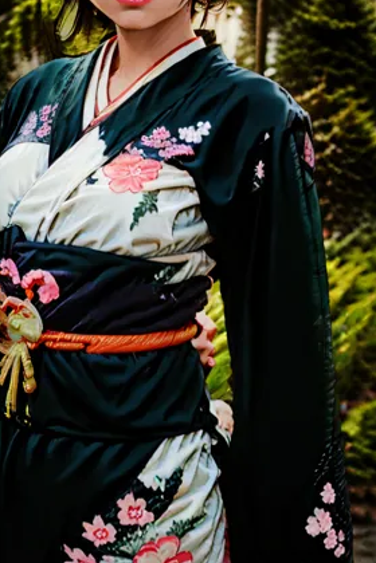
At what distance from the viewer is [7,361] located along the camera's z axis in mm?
1114

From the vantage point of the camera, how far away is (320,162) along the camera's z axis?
12.0 ft

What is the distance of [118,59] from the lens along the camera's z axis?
1.22 metres

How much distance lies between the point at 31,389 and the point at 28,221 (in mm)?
218

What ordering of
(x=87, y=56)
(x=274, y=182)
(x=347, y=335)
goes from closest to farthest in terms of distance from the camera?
(x=274, y=182) < (x=87, y=56) < (x=347, y=335)

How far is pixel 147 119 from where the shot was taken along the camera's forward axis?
3.56ft

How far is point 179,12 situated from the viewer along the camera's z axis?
116 centimetres

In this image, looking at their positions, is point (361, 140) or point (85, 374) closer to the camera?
point (85, 374)

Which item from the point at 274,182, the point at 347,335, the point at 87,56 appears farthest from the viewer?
the point at 347,335

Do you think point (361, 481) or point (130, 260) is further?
point (361, 481)

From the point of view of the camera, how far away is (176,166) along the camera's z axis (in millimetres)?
1052

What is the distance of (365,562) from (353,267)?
1.19 metres

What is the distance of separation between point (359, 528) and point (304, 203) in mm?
2635

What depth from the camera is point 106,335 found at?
3.50 feet

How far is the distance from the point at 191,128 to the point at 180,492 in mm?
465

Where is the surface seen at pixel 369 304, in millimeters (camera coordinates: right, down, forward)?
(767, 97, 3620)

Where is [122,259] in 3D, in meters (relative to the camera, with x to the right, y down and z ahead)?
(-0.08, -0.03, 1.04)

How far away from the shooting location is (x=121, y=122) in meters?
1.10

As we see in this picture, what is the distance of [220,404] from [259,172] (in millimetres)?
387

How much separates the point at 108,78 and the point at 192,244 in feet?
0.98

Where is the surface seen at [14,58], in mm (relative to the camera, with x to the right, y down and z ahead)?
(-748, -963, 3540)

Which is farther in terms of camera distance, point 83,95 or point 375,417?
point 375,417

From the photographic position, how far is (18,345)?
3.62ft
